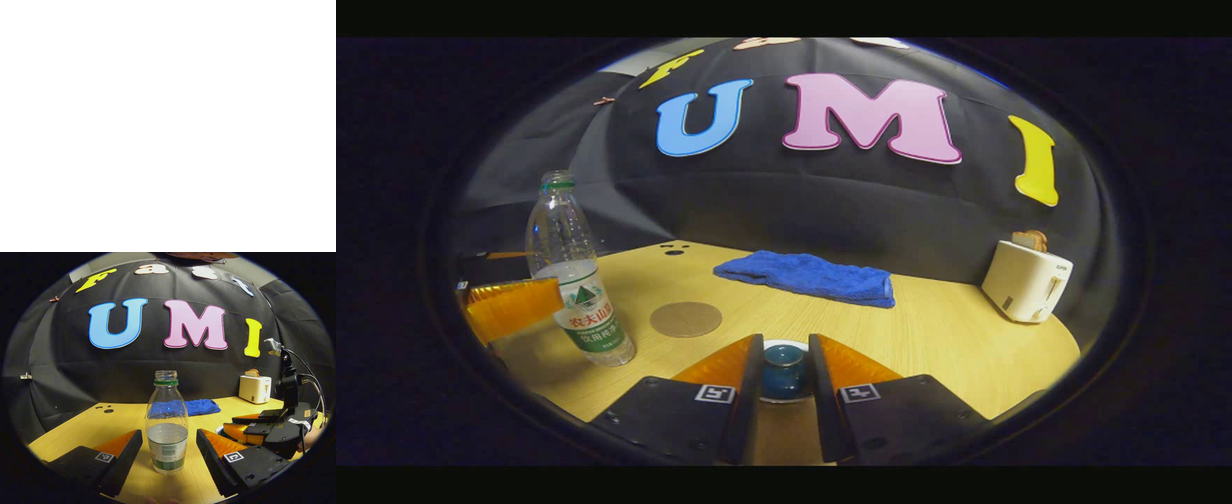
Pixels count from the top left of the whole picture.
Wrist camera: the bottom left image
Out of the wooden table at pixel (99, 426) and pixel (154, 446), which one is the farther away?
The wooden table at pixel (99, 426)

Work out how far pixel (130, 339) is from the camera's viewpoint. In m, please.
Around 0.483 m

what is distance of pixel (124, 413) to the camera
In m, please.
Around 0.472 m

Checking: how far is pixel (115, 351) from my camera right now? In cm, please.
Around 49.6 cm

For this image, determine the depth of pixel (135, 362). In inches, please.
Around 20.7 in

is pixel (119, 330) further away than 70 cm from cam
No

